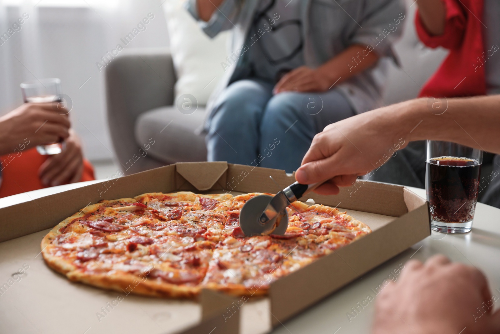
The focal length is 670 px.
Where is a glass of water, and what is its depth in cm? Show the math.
Pixel: (44, 96)
Edge pixels: (40, 79), (53, 153)
Apparent size = sqrt((53 - 40)^2 + (153 - 79)^2) = 75 px
True size ≈ 11.9 cm
Distance = focal length * true size / apparent size = 670 * 11.9 / 75 = 106.3 cm
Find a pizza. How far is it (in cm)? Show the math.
Pixel: (188, 244)
Edge pixels: (43, 249), (368, 231)
Apparent size = sqrt((368 - 43)^2 + (249 - 231)^2) = 325 px
True size ≈ 37.4 cm
Distance = focal length * true size / apparent size = 670 * 37.4 / 325 = 77.1 cm
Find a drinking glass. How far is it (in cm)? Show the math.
Pixel: (452, 185)
Edge pixels: (451, 143), (452, 232)
Apparent size = sqrt((452 - 451)^2 + (232 - 143)^2) = 89 px
True size ≈ 10.5 cm
Distance = focal length * true size / apparent size = 670 * 10.5 / 89 = 79.0 cm
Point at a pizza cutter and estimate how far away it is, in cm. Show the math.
Pixel: (271, 210)
Edge pixels: (241, 229), (322, 182)
Apparent size = sqrt((322 - 241)^2 + (229 - 182)^2) = 94 px
True size ≈ 10.9 cm
Distance = focal length * true size / apparent size = 670 * 10.9 / 94 = 77.7 cm
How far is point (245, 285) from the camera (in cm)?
68.2
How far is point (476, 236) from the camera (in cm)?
79.9
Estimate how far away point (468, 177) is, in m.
0.784
